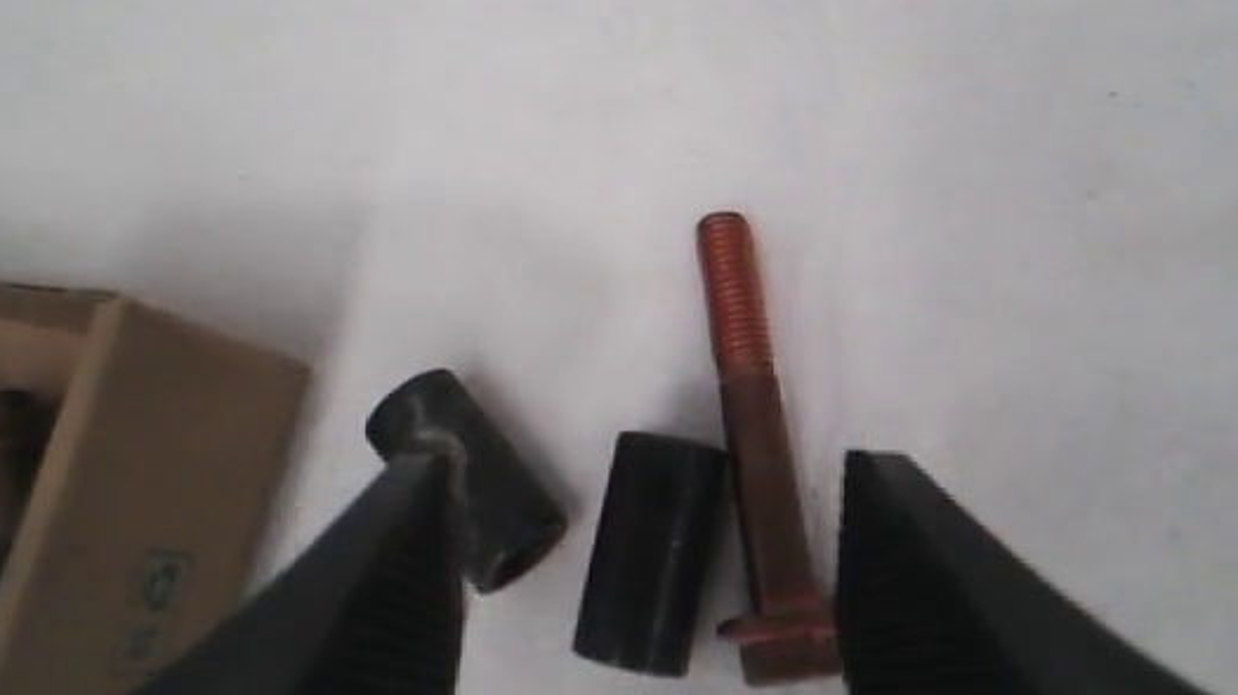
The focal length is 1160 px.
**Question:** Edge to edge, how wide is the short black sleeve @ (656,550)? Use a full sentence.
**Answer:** The real width of the short black sleeve @ (656,550) is roughly 1.9 centimeters.

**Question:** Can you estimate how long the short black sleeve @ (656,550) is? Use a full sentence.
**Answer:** The longest visible dimension of the short black sleeve @ (656,550) is 3.6 centimeters.

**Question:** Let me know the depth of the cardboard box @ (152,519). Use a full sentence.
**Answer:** The z-distance from the camera to the cardboard box @ (152,519) is 18.0 centimeters.

